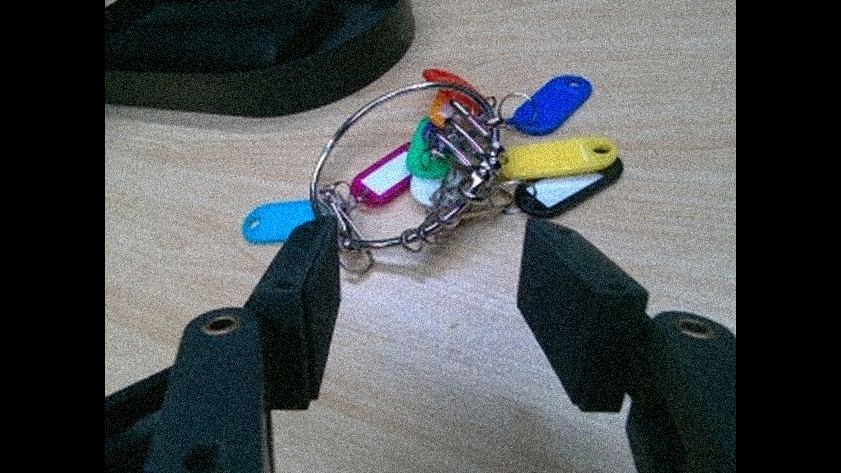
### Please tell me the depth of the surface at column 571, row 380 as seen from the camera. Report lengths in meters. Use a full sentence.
The camera's distance to the surface at column 571, row 380 comes out to 0.083m.

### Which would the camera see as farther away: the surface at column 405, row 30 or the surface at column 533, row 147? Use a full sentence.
For the surface at column 405, row 30 versus the surface at column 533, row 147, the deeper object is the surface at column 405, row 30.

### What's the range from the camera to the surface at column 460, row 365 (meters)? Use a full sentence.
From the lens, the surface at column 460, row 365 is about 0.138m away.

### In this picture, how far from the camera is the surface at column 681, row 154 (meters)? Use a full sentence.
Seen from the camera, the surface at column 681, row 154 lies at a depth of 0.178m.

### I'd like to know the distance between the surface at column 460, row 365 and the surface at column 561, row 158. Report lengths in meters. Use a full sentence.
The real-world distance between the surface at column 460, row 365 and the surface at column 561, row 158 is approximately 0.095m.

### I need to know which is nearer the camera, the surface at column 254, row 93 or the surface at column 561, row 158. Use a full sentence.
Depth-wise, of the surface at column 254, row 93 and the surface at column 561, row 158, the nearer is the surface at column 561, row 158.

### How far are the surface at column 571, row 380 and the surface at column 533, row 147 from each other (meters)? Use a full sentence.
Taking depth into account, the surface at column 571, row 380 and the surface at column 533, row 147 are 0.123m apart.

